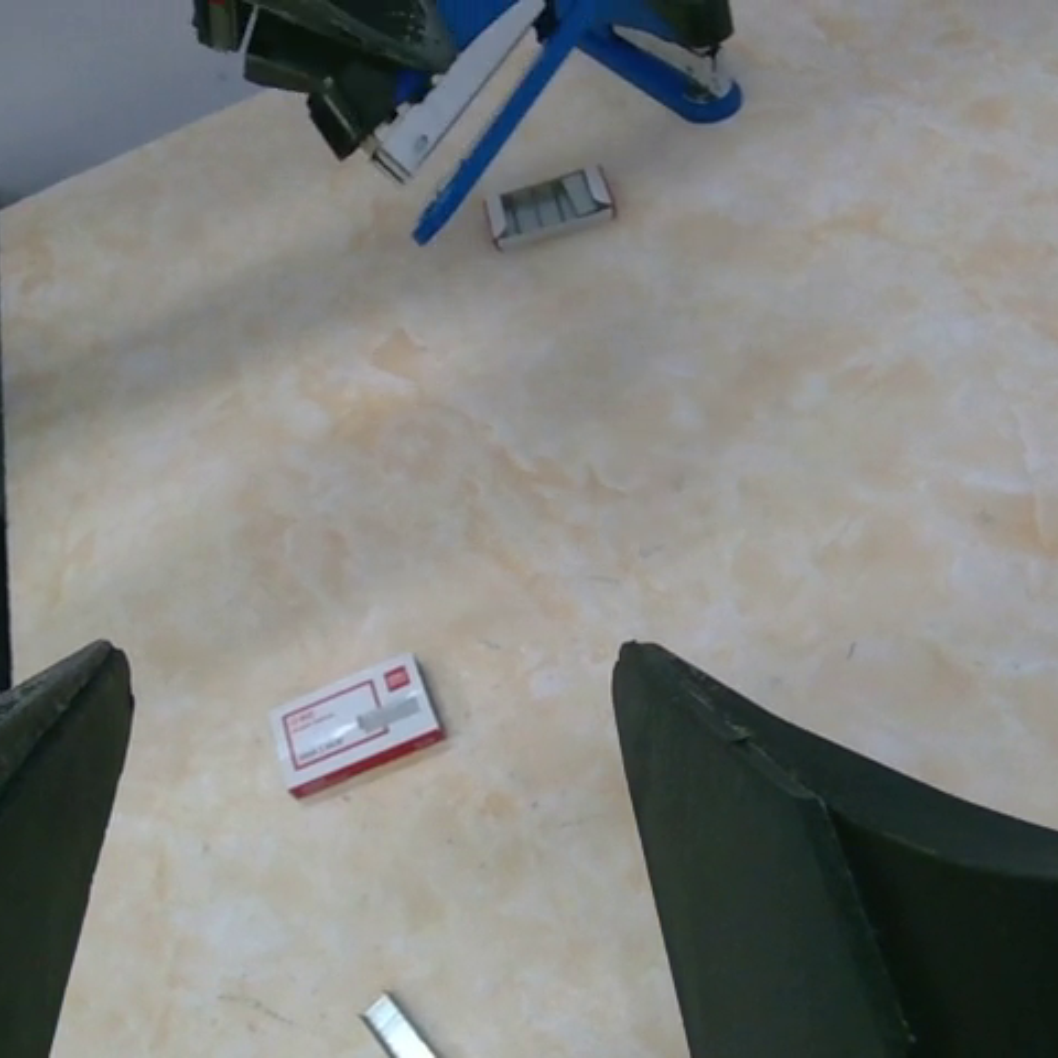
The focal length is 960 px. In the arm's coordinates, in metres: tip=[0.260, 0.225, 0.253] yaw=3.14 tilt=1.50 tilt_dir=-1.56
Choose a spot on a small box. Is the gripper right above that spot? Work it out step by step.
Small box: at (364, 721)
Where the gripper would land: (546, 977)
Offset right in the image: about -0.065 m
Offset up in the image: about 0.100 m
Image right, in the arm's axes = (cos(yaw), sin(yaw)) = (cos(3.14), sin(3.14)) = (-1.000, 0.002)
Image up, in the arm's axes = (-sin(yaw), cos(yaw)) = (-0.002, -1.000)
Move = offset right * image right + offset up * image up = -0.065 * (-1.000, 0.002) + 0.100 * (-0.002, -1.000) = (0.065, -0.100) m
Target = tip + move = (0.260, 0.225) + (0.065, -0.100) = (0.325, 0.125) m
Length of the move = sqrt(0.065^2 + (-0.100)^2) = 0.119 m
Lined up (within 0.02 m)? 0.119 >= 0.02, so no
